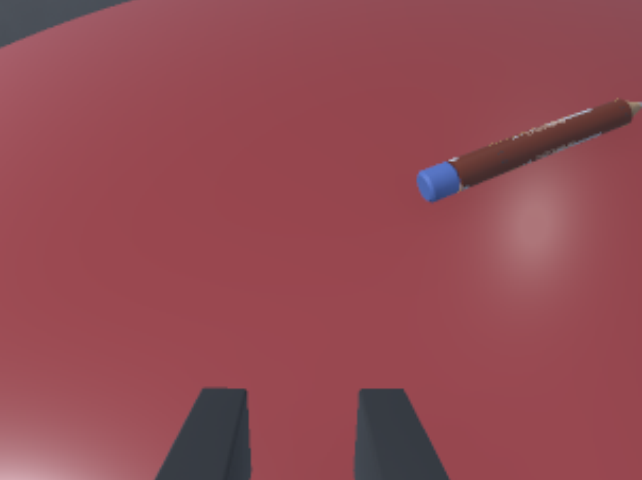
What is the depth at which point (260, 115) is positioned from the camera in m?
0.208

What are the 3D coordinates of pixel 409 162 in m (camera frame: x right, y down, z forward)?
(0.031, -0.028, 0.166)

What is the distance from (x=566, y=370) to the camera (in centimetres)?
10.4

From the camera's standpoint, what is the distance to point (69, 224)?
0.183m

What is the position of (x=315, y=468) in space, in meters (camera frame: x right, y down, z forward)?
(-0.001, 0.051, 0.100)

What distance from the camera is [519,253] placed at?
131 mm

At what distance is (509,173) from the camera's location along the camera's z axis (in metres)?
0.154

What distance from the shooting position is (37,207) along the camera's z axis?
0.654 ft

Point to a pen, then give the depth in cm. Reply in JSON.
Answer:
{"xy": [524, 149], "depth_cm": 14.8}

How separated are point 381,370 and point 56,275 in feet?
0.416

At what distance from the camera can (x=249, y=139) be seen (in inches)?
7.71

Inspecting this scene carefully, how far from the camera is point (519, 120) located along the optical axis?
0.174 meters
